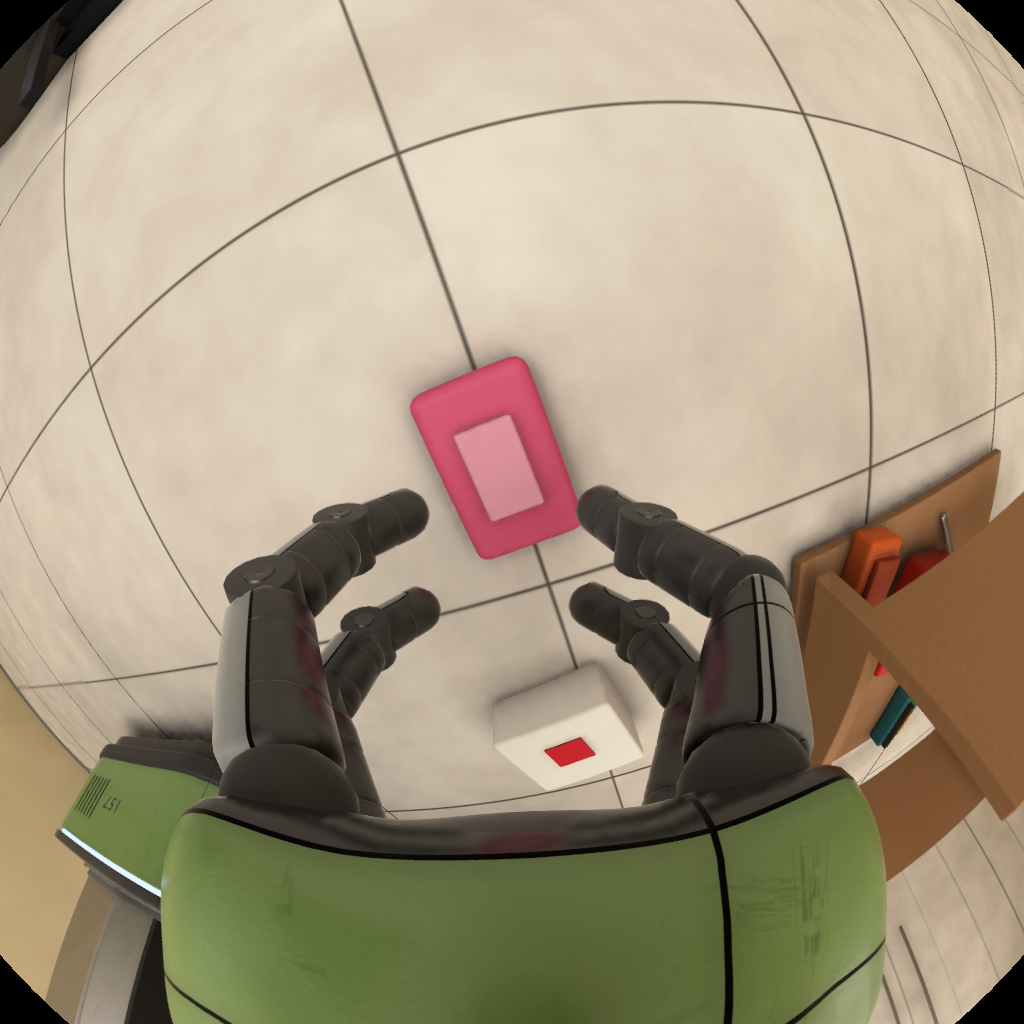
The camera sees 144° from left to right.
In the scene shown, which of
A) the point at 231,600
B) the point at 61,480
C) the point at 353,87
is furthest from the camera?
the point at 61,480

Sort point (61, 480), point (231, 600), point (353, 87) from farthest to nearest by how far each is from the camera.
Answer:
point (61, 480) > point (353, 87) > point (231, 600)

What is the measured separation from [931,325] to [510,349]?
15.57 inches

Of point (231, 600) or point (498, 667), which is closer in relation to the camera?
point (231, 600)

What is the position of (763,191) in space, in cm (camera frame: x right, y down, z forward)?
(16.8, -21.3, 17.5)

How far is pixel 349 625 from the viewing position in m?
0.117

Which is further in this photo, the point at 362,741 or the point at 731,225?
the point at 362,741

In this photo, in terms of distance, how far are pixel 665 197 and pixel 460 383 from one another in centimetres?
17.2

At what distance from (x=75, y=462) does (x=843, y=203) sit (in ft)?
2.261

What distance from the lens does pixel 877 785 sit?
1.158 ft

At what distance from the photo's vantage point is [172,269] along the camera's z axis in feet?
0.582

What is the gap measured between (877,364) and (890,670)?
0.767ft

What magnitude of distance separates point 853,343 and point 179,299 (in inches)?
19.32

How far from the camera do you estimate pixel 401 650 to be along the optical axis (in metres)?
0.304

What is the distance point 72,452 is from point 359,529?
395 mm

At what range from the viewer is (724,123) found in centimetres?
15.5

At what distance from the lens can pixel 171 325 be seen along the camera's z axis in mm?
194

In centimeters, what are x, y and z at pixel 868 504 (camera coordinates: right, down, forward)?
(32.3, -0.7, 27.1)

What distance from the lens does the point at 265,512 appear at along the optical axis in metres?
0.253

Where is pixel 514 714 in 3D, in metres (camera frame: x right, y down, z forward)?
(0.002, 0.165, 0.306)

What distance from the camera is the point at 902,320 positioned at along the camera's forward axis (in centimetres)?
20.4

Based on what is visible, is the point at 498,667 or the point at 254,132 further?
the point at 498,667

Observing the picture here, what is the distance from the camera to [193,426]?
22.4 cm
